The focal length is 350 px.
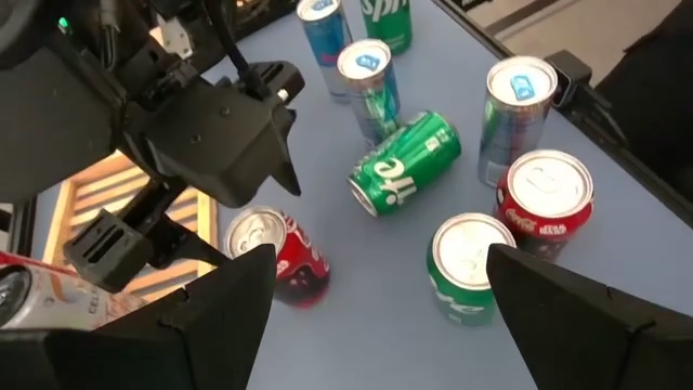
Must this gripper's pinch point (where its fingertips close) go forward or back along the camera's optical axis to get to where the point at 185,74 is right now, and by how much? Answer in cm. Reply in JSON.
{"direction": "forward", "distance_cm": 7.6}

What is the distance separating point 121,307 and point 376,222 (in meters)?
0.279

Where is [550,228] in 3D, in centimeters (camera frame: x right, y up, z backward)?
(14.2, -2.1, -24.6)

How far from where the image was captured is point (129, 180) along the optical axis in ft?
1.733

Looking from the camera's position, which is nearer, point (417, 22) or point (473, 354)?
point (473, 354)

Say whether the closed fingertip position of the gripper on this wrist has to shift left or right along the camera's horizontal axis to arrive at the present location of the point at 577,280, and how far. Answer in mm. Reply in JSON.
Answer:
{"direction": "right", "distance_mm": 41}

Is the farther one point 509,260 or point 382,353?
point 382,353

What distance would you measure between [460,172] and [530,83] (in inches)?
5.76

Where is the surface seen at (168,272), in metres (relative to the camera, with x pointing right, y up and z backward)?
(-0.225, -0.093, -0.433)

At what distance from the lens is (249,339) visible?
8.5cm

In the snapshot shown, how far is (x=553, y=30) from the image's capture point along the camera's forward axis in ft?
4.645

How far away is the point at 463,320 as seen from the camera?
29.7 centimetres

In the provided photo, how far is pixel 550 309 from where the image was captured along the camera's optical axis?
0.078 metres

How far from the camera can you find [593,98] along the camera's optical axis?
364mm

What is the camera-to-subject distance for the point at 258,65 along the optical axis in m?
0.263

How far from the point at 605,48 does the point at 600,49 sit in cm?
1.9

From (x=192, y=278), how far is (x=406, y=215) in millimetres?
267

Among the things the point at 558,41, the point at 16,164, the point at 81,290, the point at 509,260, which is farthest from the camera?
the point at 558,41

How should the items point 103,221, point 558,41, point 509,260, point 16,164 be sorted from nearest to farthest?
point 509,260 → point 16,164 → point 103,221 → point 558,41

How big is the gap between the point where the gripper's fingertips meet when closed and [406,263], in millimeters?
274

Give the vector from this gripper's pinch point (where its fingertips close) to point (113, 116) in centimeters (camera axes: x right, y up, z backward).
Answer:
(-9.0, 4.6, -0.7)

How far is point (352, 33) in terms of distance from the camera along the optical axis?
564 mm

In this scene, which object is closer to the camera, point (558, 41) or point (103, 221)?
point (103, 221)

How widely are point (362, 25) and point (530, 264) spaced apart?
56.3cm

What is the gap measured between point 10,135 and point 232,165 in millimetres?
77

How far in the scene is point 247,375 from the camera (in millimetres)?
86

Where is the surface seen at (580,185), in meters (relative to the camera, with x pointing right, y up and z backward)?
(0.163, 0.008, -0.244)
